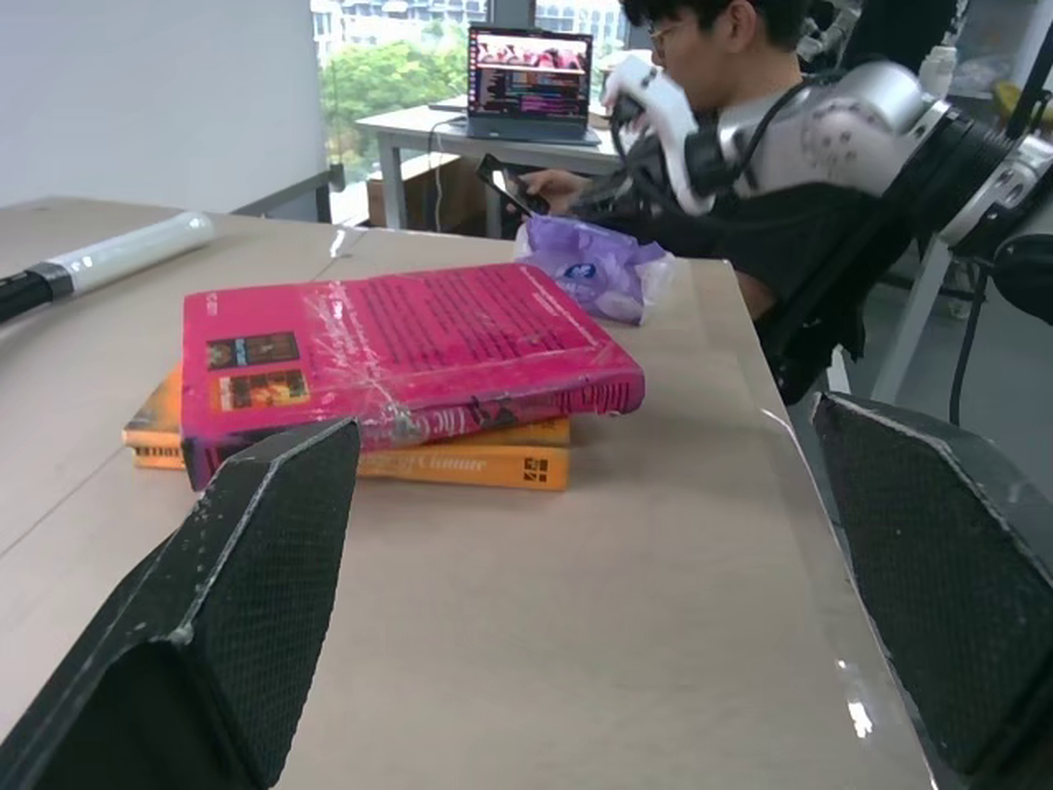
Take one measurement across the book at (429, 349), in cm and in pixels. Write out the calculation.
Actual size: about 22.6 cm
Edge pixels: (182, 393), (592, 321)
Size in the image = sqrt((592 - 182)^2 + (393 - 321)^2) = 416 px
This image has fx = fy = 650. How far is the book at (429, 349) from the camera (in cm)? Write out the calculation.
Depth = focal length * actual size / size in the image = 650 * 22.6 / 416 = 35.3 cm
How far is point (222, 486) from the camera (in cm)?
7.0
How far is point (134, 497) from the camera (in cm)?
31.0
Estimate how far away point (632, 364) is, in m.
0.36
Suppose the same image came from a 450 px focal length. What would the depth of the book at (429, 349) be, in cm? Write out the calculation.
Depth = focal length * actual size / size in the image = 450 * 22.6 / 416 = 24.4 cm
